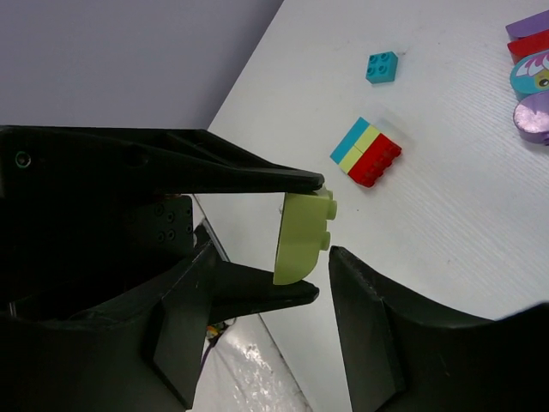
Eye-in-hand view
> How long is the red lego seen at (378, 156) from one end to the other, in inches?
About 2.4 inches.
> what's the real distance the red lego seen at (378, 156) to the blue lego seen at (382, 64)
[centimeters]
About 12.3 centimeters.
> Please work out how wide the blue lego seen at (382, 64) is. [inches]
About 1.4 inches.
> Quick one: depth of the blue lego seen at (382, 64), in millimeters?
About 423 millimeters.
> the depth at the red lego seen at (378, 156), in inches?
About 15.6 inches.
